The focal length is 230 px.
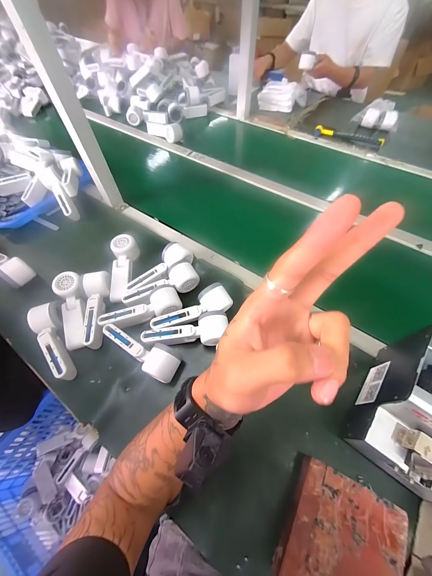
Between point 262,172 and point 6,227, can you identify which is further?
point 262,172

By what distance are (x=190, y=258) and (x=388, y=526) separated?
537 mm

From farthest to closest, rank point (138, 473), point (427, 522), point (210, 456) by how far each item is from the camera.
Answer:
point (427, 522) → point (138, 473) → point (210, 456)

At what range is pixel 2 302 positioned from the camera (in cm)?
52.5

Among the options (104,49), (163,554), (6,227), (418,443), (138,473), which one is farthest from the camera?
(104,49)

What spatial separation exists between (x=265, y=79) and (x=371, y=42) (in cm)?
48.2

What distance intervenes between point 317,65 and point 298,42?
33.7 cm

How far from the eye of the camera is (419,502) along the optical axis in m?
0.344

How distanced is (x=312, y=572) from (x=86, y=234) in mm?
835

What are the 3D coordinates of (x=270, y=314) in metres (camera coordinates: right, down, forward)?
(0.038, 0.019, 0.166)

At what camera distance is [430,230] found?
87.0 centimetres

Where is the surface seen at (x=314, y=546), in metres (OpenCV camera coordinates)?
(0.125, 0.327, 0.295)

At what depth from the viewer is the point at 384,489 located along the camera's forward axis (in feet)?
1.157

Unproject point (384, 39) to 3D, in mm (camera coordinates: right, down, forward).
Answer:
(757, -1115, 1047)

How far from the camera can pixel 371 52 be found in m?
1.086

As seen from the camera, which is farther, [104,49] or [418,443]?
[104,49]

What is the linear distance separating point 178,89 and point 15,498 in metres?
1.638

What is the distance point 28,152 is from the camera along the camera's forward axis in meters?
0.727

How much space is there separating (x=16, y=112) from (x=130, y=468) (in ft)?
4.665

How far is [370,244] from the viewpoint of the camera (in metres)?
0.144

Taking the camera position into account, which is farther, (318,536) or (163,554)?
(163,554)

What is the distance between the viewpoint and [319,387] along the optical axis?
144mm

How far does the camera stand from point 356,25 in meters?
1.025
